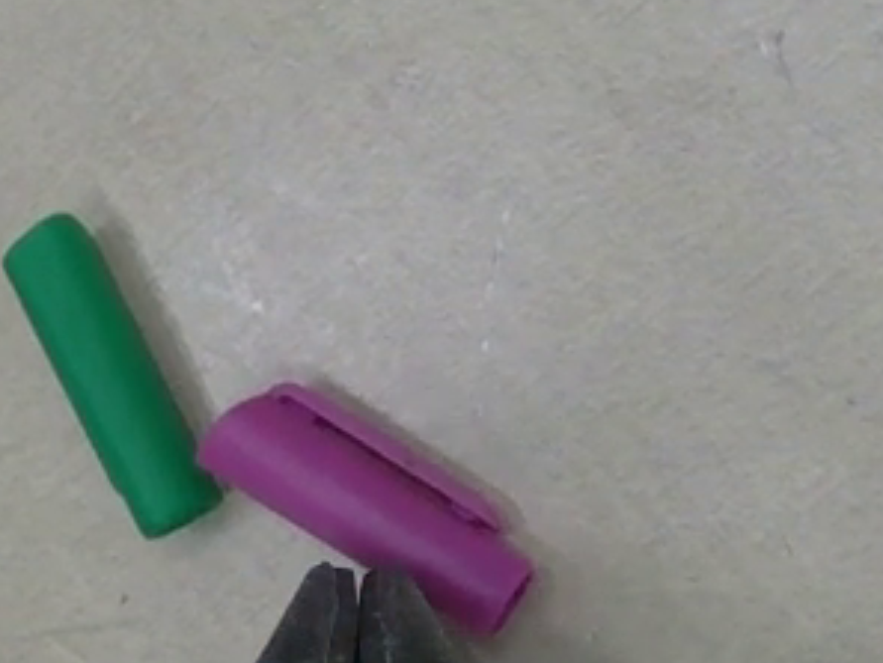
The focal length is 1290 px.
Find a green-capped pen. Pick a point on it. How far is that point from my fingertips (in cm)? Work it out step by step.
Where the fingertips would meet: at (358, 594), depth ≈ 15.0 cm
Green-capped pen: at (81, 319), depth ≈ 16.3 cm
Ahead = object depth - fingertip depth = 16.3 - 15.0 = 1.3 cm
Right of the fingertips ≈ -3.5 cm
Down from the fingertips ≈ -3.3 cm
Total distance = √(ahead² + right² + down²) = √(1.3² + (-3.5)² + (-3.3)²) = 5.0 cm
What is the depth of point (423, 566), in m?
0.149
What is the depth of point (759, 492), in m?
0.141
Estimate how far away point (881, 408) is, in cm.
13.5
